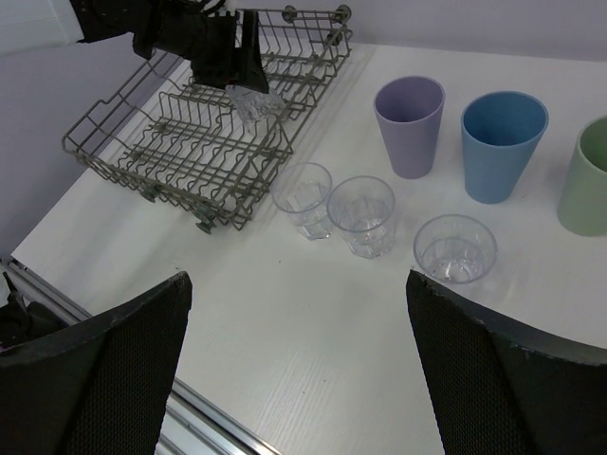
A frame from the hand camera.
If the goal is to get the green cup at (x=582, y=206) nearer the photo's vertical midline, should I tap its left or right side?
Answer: right
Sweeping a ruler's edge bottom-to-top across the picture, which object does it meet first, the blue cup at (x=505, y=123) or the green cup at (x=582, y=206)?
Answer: the green cup
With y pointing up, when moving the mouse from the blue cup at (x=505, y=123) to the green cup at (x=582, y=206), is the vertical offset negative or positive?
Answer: negative
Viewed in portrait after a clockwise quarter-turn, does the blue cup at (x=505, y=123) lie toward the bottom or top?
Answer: bottom
